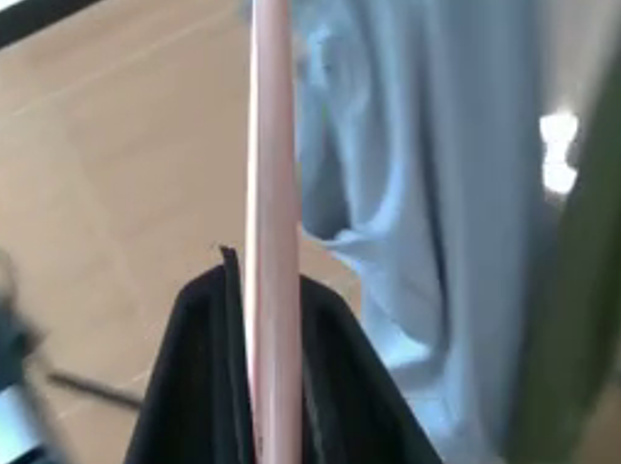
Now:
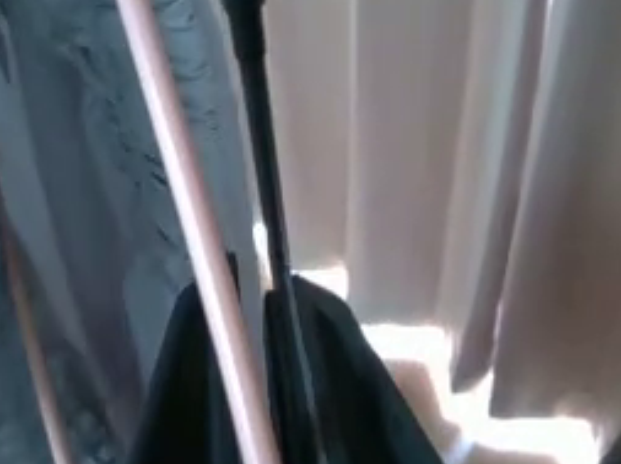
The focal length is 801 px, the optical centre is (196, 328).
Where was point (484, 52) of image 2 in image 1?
out of view
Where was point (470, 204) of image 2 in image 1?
out of view
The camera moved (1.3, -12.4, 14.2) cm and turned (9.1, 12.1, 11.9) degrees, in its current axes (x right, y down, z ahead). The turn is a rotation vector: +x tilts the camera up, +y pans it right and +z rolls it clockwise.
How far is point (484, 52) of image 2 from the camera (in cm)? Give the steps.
In image 1: out of view, so can't triangulate
Estimated depth ≈ 78.9 cm
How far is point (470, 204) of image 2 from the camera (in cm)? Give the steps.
In image 1: out of view, so can't triangulate
Estimated depth ≈ 95.0 cm
